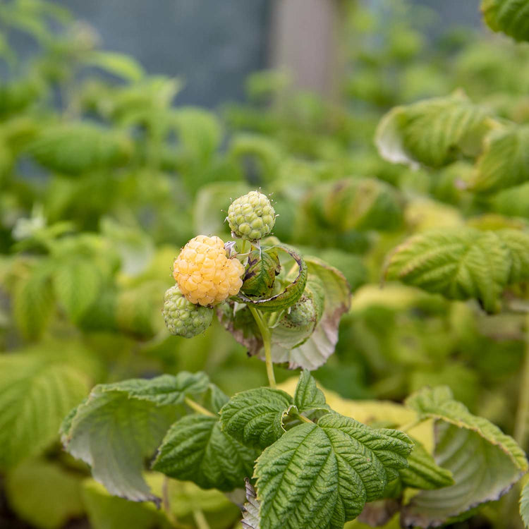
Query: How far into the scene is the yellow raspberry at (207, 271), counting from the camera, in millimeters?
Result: 233
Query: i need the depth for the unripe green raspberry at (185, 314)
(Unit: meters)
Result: 0.240
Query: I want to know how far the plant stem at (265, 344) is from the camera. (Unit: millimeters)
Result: 264
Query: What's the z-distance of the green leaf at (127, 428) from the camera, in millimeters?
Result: 293
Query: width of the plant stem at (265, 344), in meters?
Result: 0.002
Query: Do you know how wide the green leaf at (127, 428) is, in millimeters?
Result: 43
